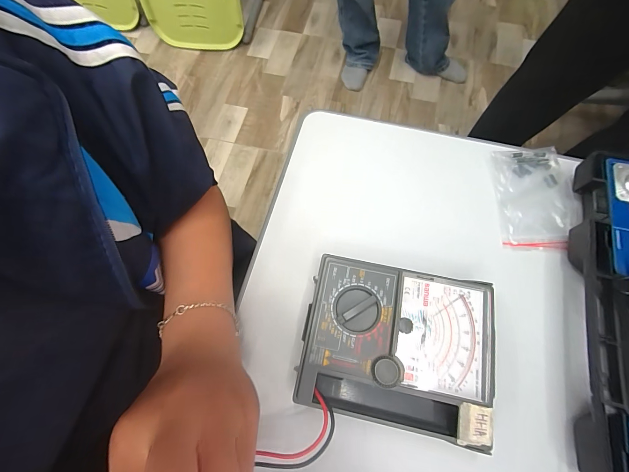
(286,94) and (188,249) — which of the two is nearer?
(188,249)

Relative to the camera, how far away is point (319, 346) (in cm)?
24.3

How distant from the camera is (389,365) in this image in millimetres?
234

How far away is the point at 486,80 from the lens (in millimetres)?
1098

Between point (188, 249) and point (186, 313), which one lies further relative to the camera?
point (188, 249)

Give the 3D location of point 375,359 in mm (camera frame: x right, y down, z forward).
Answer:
(48, 97, 237)

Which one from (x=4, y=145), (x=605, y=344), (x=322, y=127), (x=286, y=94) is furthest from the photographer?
(x=286, y=94)

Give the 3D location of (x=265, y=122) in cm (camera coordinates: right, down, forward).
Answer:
(-18.4, -42.5, 113.1)

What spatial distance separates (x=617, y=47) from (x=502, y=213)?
0.385 metres

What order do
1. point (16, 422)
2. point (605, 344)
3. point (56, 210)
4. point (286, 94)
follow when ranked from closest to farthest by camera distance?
1. point (56, 210)
2. point (16, 422)
3. point (605, 344)
4. point (286, 94)

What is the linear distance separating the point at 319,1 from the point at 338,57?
0.354 metres

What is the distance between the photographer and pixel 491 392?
229 millimetres

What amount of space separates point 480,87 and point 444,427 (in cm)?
119.5

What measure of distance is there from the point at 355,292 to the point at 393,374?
6.8 centimetres

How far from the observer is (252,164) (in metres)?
1.064

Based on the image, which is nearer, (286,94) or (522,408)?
(522,408)

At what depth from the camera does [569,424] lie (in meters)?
0.246

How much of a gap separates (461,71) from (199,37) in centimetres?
104.7

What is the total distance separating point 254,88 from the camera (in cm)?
121.6

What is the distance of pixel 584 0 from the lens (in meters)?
0.451

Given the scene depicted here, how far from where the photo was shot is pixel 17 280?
162 mm

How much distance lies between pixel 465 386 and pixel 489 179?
0.208 metres

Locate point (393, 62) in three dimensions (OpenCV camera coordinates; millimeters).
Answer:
(302, -662, 1152)
